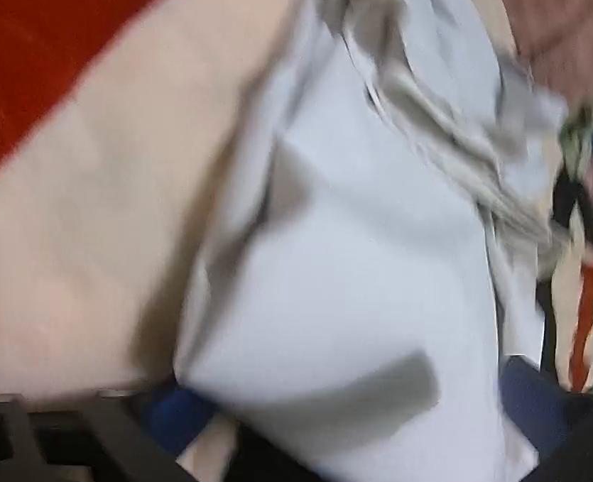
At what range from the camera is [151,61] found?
0.149m

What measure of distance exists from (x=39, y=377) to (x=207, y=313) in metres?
0.044

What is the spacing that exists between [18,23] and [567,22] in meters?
1.245

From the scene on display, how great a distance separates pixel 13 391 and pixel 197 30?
124 mm

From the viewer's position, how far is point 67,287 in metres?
0.118

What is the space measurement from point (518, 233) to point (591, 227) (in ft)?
4.016

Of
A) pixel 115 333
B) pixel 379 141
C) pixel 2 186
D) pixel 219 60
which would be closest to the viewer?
pixel 2 186

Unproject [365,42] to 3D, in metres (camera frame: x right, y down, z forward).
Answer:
(0.029, -0.088, 0.221)

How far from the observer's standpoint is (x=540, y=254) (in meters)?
0.318

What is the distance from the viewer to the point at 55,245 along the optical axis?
0.117m

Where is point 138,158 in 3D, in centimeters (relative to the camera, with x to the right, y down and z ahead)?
(-4.4, -2.2, 14.0)

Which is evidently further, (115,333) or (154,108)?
(154,108)

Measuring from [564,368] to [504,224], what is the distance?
0.445 metres

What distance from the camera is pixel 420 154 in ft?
0.787

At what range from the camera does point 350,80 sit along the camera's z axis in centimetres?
20.6

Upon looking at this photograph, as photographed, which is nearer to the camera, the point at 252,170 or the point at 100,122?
the point at 100,122

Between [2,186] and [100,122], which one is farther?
[100,122]

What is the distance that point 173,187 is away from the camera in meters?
0.149

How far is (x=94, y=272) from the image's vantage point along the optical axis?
0.125 meters

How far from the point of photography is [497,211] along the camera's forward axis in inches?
11.30

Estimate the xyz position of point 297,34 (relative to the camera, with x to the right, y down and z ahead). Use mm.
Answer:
(-1, -81, 197)

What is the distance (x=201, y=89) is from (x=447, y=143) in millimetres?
136

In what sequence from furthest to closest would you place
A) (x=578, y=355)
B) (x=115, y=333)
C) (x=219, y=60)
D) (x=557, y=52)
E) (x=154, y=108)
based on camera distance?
(x=557, y=52), (x=578, y=355), (x=219, y=60), (x=154, y=108), (x=115, y=333)
